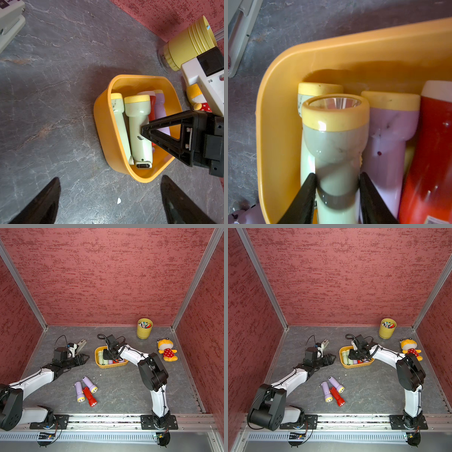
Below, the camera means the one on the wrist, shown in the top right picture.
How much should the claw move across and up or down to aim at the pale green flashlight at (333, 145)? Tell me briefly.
Shift 0.2cm to the left and 3.6cm up.
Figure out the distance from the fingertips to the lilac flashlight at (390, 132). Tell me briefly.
5.3cm away.
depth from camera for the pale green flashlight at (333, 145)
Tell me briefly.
Depth: 7.7cm.
